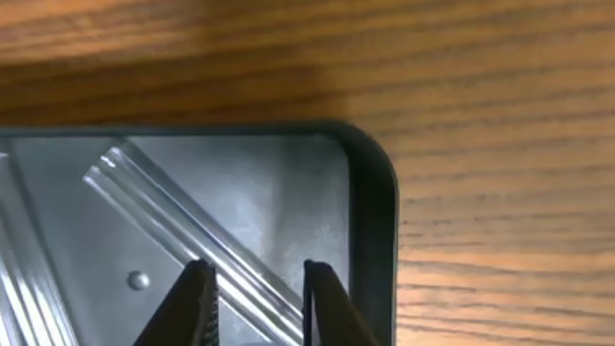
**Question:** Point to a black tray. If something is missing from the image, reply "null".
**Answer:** <376, 257>

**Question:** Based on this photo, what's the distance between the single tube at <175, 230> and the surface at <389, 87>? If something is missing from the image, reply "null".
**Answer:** Somewhere around 9.6 cm.

